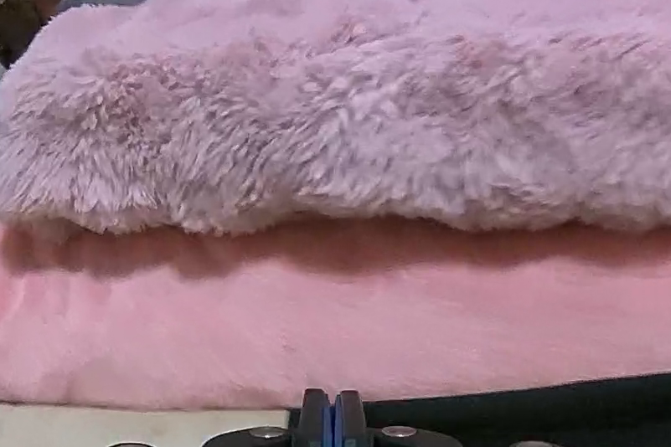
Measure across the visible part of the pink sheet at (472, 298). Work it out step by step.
Real size ≈ 7.8 cm
Endpoints: (470, 236), (475, 391)
Size in the image = √((475 - 470)² + (391 - 236)²) = 155 px
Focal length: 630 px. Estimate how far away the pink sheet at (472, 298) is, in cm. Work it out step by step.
Depth = focal length · real size / size in the image = 630 · 7.8 / 155 = 31.7 cm
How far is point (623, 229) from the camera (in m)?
0.290
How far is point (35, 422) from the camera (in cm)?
32.8
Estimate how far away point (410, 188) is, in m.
0.286
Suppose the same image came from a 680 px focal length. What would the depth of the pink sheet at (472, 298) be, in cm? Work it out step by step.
Depth = focal length · real size / size in the image = 680 · 7.8 / 155 = 34.2 cm
